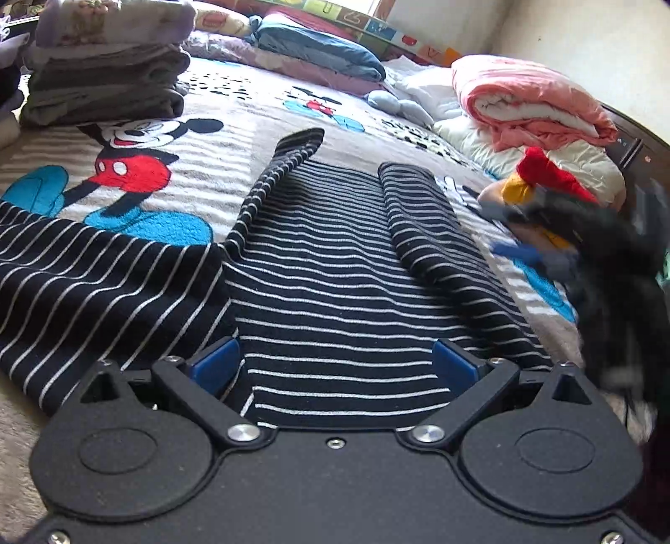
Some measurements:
Compute the depth of point (457, 145) in camera coordinates. Reply in plain English. -> 36.6 inches or so.
Let me check the distance from point (220, 447) to point (487, 79). Reply in plain English. -> That's roughly 42.6 inches.
What's the camera's distance to point (158, 465)? Reply in plain English. -> The depth is 1.8 inches.
From where this photo was taken, how far away is point (487, 79)? Reply in plain English. -> Point (487, 79) sits about 30.3 inches away.
Need the camera-distance difference: point (417, 357) minus point (220, 447). Reply in plain English. -> Roughly 5.3 inches farther from the camera.
Find the distance between point (354, 122) and point (417, 357). Reply in plain English. -> The distance is about 23.8 inches.
How far from the camera would you say point (465, 410) is? Reply in plain English. -> 2.6 inches, roughly.
